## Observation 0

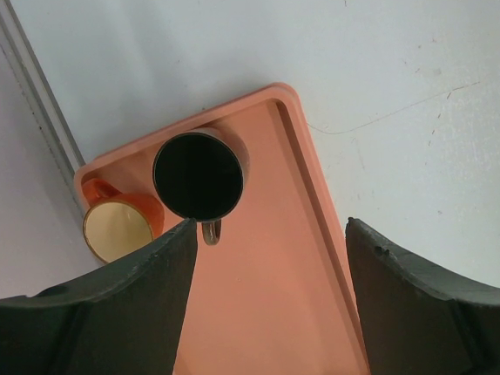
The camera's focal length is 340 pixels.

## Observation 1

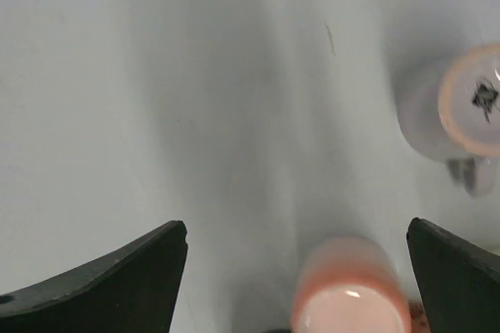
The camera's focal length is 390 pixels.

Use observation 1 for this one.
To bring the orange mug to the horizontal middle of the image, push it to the left.
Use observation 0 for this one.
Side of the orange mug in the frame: left.
